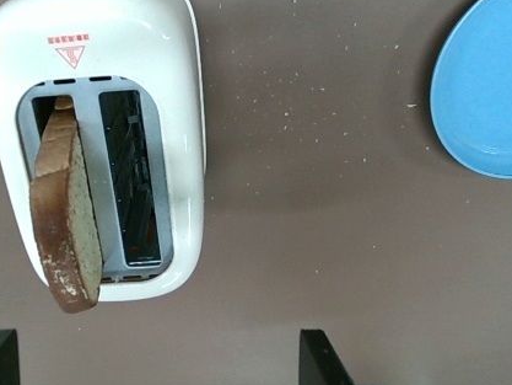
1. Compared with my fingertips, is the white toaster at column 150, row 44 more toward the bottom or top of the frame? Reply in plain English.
The white toaster at column 150, row 44 is closer to the top edge than the fingertips.
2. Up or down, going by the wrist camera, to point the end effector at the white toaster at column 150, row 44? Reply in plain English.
To face the white toaster at column 150, row 44 head-on, the arm should shift in its camera frame up.
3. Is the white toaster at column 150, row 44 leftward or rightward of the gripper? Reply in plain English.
The lateral correction needed for the white toaster at column 150, row 44 is to the left.
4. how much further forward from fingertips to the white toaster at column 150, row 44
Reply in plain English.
Only counting the approach direction, the white toaster at column 150, row 44 is forward of the fingertip plane by 12.1 cm.
